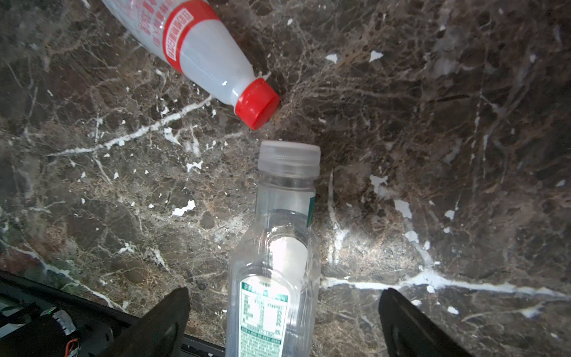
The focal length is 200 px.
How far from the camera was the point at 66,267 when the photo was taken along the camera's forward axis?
0.895 feet

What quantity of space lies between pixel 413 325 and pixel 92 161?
316 millimetres

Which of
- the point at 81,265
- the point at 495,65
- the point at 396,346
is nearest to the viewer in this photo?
the point at 396,346

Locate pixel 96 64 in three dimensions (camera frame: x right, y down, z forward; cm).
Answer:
(-19.1, -11.4, 20.5)

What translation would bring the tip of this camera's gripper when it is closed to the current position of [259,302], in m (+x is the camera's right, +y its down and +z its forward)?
(-0.014, 0.015, 0.023)

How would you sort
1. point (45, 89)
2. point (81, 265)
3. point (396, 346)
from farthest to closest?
point (81, 265) → point (45, 89) → point (396, 346)

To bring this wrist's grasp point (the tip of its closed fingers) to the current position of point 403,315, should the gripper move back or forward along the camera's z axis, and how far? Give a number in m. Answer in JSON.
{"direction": "back", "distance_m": 0.019}

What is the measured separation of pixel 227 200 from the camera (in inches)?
7.23

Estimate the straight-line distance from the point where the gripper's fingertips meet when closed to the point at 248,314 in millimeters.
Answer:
41

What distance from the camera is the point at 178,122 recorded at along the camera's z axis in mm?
187

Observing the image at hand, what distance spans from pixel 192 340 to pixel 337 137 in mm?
250

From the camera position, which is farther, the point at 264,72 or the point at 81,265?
the point at 81,265

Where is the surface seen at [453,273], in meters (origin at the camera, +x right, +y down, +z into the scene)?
(0.119, 0.059, 0.140)

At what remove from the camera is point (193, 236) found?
202 millimetres

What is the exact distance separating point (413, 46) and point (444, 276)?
147 millimetres

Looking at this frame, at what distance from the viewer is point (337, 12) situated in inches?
5.39

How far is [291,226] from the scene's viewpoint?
120 mm

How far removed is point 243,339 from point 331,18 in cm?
20.6

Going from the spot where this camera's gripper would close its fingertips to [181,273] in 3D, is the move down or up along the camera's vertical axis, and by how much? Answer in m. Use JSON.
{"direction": "down", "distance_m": 0.039}

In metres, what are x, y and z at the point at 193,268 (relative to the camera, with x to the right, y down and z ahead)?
(-0.093, 0.082, 0.208)

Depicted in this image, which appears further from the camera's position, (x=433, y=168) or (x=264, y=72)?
(x=264, y=72)

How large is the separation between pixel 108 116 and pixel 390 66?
10.52 inches

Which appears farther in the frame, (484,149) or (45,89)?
(45,89)

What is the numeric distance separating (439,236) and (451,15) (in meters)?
0.130

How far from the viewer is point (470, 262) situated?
5.35 inches

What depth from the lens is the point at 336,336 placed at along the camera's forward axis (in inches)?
6.77

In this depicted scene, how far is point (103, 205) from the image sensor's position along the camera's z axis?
23.4 cm
